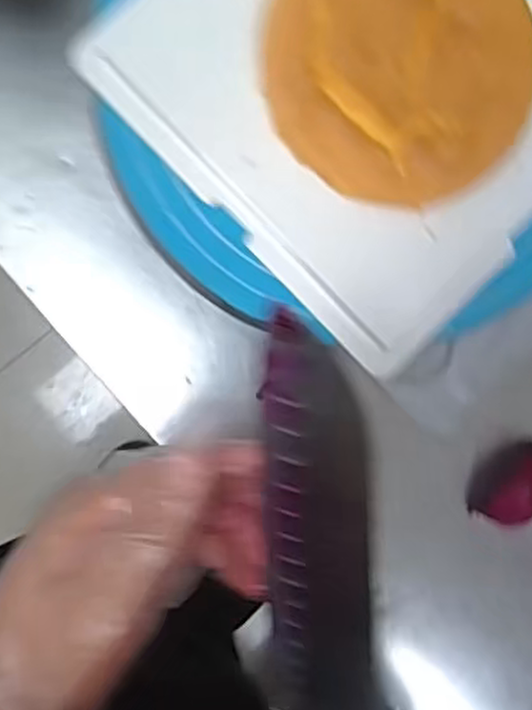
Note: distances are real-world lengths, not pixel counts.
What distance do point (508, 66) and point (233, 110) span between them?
143mm

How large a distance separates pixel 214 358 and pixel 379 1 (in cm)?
26.1

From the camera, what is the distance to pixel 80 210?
543mm

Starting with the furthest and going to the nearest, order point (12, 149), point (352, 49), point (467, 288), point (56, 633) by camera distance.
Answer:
point (12, 149) > point (467, 288) > point (352, 49) > point (56, 633)

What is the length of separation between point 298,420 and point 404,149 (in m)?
0.22

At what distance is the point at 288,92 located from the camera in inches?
15.16

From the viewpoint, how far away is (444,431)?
0.56 m

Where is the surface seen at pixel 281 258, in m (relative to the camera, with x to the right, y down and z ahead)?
(0.009, -0.051, 0.408)

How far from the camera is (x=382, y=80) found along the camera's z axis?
384mm

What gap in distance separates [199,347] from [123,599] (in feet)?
1.06

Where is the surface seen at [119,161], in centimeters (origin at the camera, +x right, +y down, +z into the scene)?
(-7.7, -10.2, 40.7)

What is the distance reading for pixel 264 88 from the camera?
0.39m

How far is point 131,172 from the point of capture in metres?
0.41

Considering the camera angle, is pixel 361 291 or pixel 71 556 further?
pixel 361 291

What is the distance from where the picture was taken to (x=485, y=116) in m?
0.39

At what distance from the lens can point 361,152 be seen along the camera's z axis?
389 mm

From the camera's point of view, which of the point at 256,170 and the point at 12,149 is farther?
the point at 12,149

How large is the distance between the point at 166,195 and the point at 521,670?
0.44 meters

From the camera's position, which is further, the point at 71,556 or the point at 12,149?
the point at 12,149

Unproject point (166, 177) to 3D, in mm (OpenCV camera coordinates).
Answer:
(-53, -94, 406)

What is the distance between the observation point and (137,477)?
250 mm

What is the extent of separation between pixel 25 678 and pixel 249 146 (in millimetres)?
270

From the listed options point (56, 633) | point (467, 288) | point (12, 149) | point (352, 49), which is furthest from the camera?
point (12, 149)
